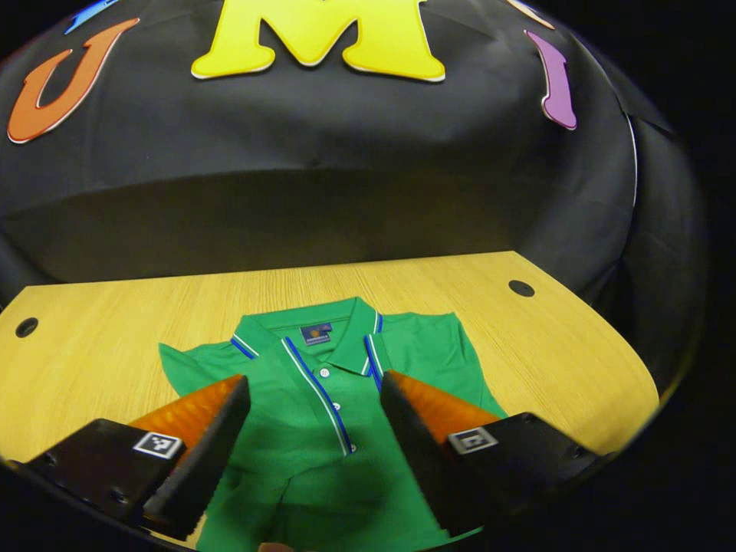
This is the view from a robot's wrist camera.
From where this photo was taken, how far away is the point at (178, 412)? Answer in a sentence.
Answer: I'd say 7.0 cm.
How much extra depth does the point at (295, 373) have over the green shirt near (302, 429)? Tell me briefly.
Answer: Close to 3.9 cm.
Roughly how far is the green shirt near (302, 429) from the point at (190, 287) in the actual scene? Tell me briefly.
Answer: approx 26.7 cm
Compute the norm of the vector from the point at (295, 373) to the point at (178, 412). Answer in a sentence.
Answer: They're about 12.5 cm apart.
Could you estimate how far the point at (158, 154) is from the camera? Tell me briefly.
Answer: Roughly 16.9 cm.
